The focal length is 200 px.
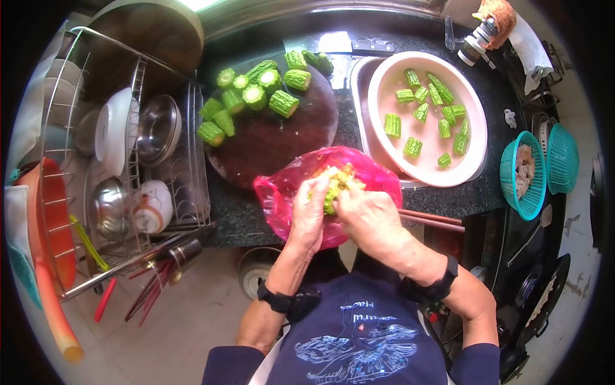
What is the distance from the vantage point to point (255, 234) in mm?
464

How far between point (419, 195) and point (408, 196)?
1.22 inches

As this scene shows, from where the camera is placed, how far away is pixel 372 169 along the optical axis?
35.2 centimetres

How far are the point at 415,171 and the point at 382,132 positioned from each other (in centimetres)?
11.9

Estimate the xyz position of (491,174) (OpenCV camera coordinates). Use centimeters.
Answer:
(52.7, -8.0, 37.0)

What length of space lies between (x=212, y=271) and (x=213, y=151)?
0.655m

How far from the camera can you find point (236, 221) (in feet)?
1.532

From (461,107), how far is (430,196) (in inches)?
11.84

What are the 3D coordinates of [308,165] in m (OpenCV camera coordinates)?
(0.004, -0.074, 0.380)

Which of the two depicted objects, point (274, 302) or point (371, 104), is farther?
point (371, 104)

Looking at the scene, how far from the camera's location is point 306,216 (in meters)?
0.297

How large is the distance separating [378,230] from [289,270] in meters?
0.145

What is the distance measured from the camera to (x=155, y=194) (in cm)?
37.2

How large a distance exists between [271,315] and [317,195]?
0.700 ft

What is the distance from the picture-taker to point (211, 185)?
0.467 metres

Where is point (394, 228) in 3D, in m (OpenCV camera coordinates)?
(0.117, 0.034, 0.243)

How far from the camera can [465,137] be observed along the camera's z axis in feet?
1.325

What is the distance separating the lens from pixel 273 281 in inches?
11.54

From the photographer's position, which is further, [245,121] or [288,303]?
[245,121]

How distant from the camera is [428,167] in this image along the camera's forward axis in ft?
1.470
